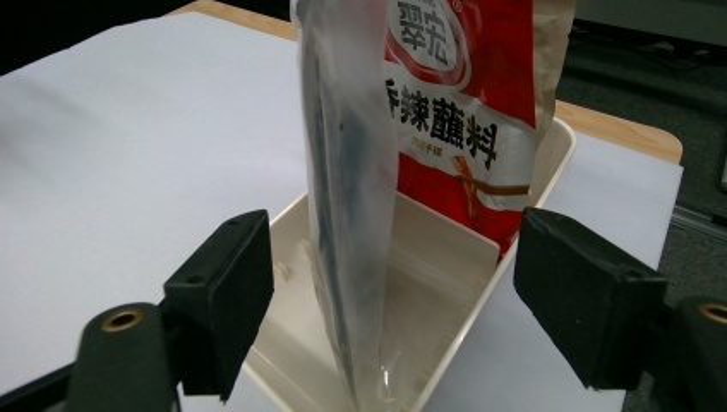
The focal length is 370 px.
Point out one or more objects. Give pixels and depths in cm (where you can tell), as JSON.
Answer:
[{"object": "clear zip bag", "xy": [347, 206]}, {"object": "red packet", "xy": [467, 110], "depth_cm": 20.1}]

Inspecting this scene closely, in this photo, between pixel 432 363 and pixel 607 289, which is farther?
pixel 432 363

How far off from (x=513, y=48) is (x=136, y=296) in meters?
0.297

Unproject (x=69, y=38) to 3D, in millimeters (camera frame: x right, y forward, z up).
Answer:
(-905, 1141, 516)

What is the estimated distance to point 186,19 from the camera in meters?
0.608

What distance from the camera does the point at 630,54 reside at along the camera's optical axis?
5.624 ft

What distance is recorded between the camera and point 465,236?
238 millimetres

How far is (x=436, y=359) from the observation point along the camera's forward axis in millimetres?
233

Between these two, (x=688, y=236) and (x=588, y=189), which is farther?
(x=688, y=236)

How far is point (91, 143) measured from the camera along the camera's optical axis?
0.407 meters

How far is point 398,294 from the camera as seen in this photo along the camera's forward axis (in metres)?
0.265

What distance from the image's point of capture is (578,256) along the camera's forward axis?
0.074 m

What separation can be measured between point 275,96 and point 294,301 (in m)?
0.274

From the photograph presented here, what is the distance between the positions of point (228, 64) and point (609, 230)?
1.576 ft

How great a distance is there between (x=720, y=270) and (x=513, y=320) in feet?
3.728

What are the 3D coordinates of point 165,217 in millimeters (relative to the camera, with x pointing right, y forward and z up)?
(-176, 331, -10)

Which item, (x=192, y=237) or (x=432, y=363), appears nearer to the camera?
(x=432, y=363)

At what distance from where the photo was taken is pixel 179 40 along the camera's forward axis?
22.04 inches
